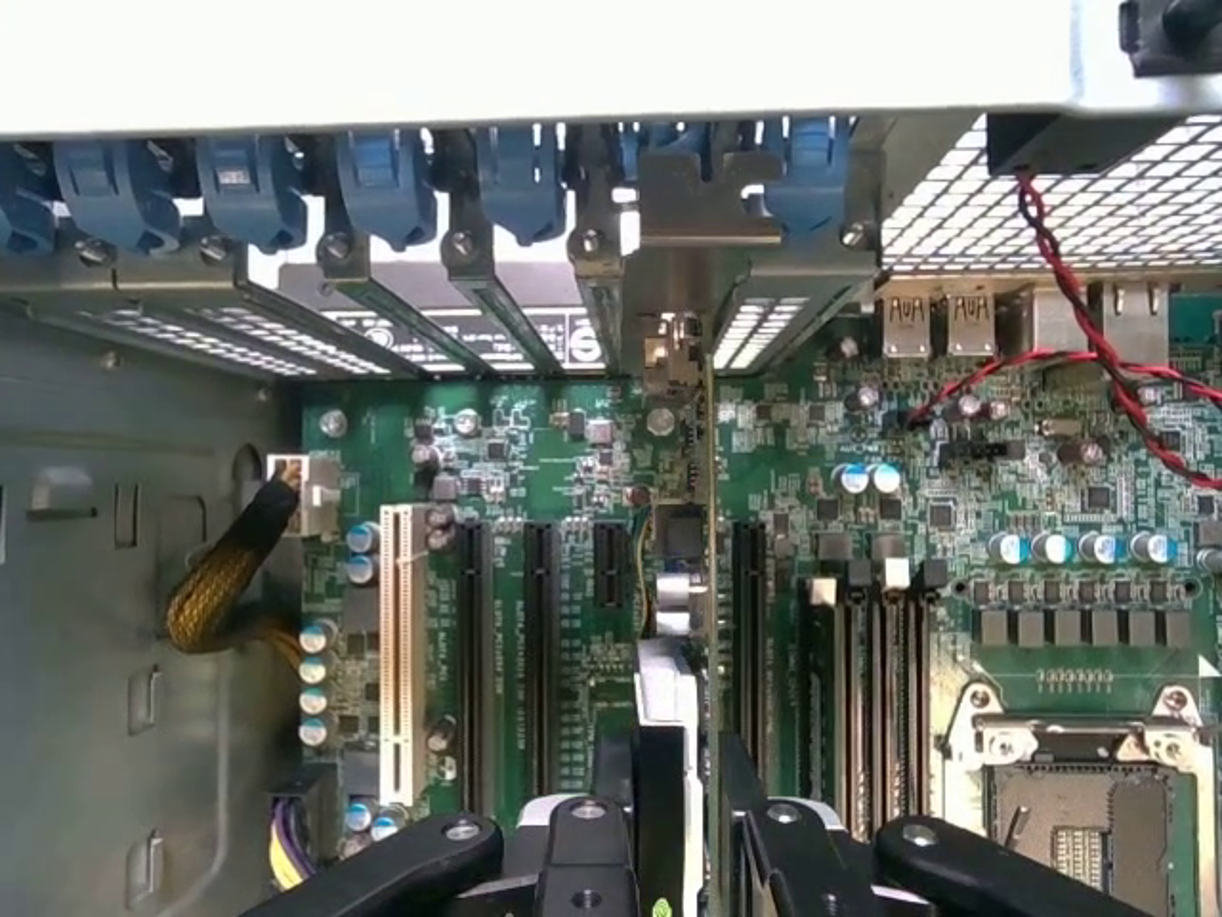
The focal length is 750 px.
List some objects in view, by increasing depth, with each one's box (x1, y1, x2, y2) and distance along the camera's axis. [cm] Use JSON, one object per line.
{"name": "blue plastic clip", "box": [762, 118, 850, 239], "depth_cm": 10.7}
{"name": "blue plastic clip", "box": [475, 126, 567, 246], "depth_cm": 10.7}
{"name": "blue plastic clip", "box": [334, 130, 437, 252], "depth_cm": 10.7}
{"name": "blue plastic clip", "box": [53, 139, 181, 254], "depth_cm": 10.8}
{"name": "blue plastic clip", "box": [195, 136, 307, 254], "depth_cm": 10.8}
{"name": "red and black wire", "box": [909, 174, 1222, 489], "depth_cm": 11.0}
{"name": "green motherboard", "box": [304, 350, 1222, 915], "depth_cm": 21.5}

